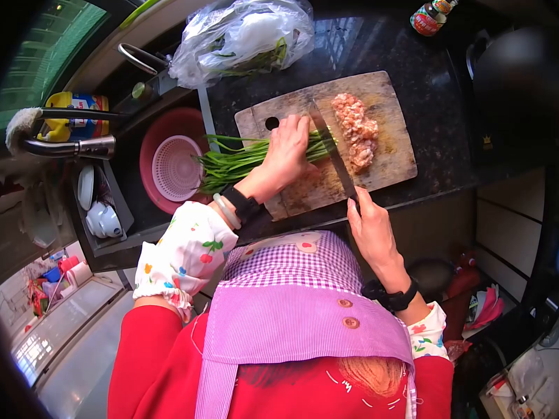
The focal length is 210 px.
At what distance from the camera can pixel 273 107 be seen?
404 mm

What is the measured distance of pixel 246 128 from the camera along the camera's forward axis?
0.422 meters

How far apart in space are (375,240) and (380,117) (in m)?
0.263

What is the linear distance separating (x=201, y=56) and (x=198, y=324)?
0.465m

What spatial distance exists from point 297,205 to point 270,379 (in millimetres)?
353

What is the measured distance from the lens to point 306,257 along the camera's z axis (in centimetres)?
36.0

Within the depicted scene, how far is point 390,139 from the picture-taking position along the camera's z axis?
0.386m

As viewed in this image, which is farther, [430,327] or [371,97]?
[371,97]

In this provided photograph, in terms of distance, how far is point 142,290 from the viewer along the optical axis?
0.213m

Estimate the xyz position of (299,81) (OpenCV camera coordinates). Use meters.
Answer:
(0.036, -0.278, 0.403)

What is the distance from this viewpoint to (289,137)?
13.42 inches

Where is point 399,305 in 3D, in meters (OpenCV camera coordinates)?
(0.187, 0.156, 0.277)

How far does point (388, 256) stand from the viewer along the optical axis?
0.286 meters

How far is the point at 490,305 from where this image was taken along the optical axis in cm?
62.1

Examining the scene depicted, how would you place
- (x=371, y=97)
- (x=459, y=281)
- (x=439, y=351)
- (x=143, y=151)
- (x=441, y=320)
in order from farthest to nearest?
(x=459, y=281)
(x=143, y=151)
(x=371, y=97)
(x=441, y=320)
(x=439, y=351)

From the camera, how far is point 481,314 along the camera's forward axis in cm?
64.0

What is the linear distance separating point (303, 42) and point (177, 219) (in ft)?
1.221

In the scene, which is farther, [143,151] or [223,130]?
[143,151]

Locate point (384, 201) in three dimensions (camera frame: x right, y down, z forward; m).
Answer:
(0.234, -0.019, 0.438)

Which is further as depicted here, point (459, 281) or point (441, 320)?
point (459, 281)

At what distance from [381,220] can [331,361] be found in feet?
0.703

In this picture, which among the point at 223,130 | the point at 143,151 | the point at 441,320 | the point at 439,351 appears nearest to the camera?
the point at 439,351

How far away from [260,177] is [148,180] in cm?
51.2
